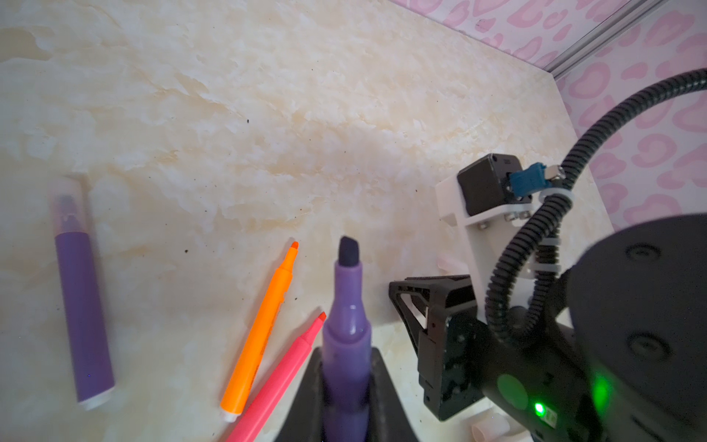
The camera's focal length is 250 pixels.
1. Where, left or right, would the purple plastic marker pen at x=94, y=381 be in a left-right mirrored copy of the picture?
Right
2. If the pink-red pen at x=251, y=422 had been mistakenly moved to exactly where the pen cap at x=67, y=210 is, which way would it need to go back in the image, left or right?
Right
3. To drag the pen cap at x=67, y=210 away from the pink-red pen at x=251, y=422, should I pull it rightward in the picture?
No
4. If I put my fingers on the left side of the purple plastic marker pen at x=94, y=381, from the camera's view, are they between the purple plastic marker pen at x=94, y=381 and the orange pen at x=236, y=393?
No
